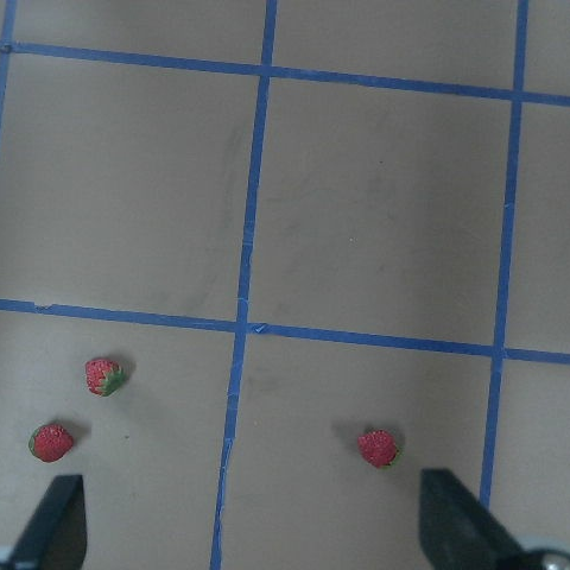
> Can I get the width of the strawberry at [51, 442]?
Somewhere near 0.031 m.
> How much distance separates the camera from the strawberry at [51, 442]?
I'd estimate 0.478 m.
